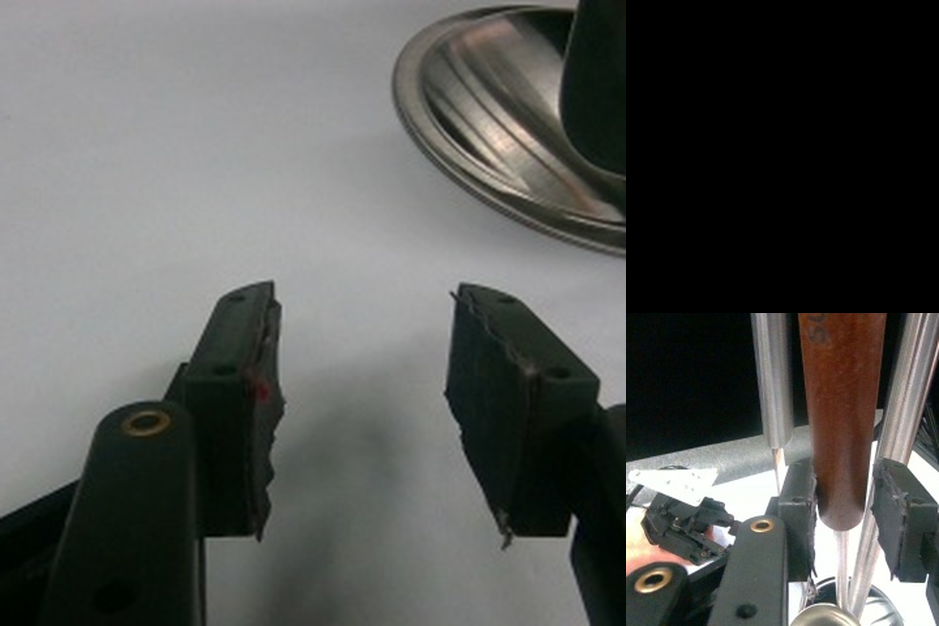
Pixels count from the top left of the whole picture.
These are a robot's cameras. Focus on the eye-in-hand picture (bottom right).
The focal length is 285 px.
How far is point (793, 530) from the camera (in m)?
0.077
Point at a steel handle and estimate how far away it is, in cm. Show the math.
Location: (771, 378)
Opposite edges: (758, 382), (789, 378)
Size in the image = √((789 - 758)² + (382 - 378)²) = 31 px
Actual size ≈ 1.5 cm
Distance from the camera = focal length · actual size / size in the image = 285 · 1.5 / 31 = 13.8 cm
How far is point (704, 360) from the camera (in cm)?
111.8
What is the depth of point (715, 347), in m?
1.103
